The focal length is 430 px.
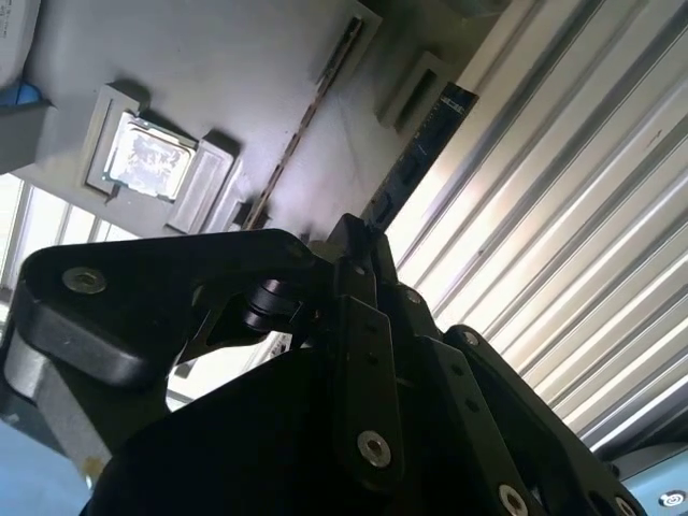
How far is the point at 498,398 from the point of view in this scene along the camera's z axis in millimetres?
98

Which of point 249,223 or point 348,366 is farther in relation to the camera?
point 249,223

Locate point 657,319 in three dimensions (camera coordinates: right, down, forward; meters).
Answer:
(0.198, 0.039, 0.265)

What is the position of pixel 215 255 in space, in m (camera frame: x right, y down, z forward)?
(-0.029, 0.000, 0.095)

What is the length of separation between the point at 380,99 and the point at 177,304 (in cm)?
15.4

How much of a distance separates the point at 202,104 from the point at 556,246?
20.4cm

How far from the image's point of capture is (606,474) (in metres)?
0.081

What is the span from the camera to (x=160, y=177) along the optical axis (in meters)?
0.209

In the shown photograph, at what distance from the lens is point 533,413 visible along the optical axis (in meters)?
0.092

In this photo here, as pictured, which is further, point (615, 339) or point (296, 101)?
point (615, 339)

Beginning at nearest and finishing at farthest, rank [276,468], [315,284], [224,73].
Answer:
[276,468]
[315,284]
[224,73]

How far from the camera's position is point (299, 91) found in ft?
0.648

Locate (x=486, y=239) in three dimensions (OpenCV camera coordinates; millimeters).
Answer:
(81, -10, 241)

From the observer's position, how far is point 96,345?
0.065 meters

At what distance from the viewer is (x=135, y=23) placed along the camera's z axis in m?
0.184

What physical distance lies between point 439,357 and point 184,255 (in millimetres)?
59

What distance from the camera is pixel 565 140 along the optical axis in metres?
0.214

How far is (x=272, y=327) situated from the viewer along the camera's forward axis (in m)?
0.107

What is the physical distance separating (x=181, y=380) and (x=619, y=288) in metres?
0.290

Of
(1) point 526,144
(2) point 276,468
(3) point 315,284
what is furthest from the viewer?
(1) point 526,144

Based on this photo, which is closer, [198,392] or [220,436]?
[220,436]

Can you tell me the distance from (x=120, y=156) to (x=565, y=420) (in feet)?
1.102

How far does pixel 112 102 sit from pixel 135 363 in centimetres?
16.9
